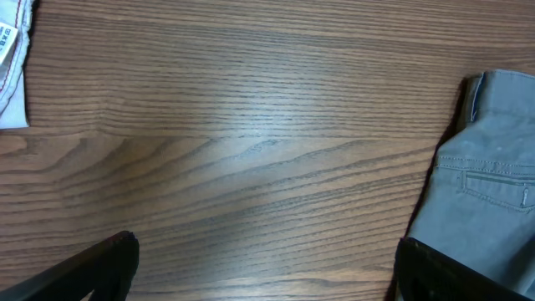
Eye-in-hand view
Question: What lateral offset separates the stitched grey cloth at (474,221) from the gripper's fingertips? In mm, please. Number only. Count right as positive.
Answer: 207

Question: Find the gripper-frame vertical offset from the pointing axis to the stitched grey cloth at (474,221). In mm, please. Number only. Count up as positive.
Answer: -109

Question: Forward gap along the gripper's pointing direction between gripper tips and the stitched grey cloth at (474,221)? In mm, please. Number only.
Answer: 140

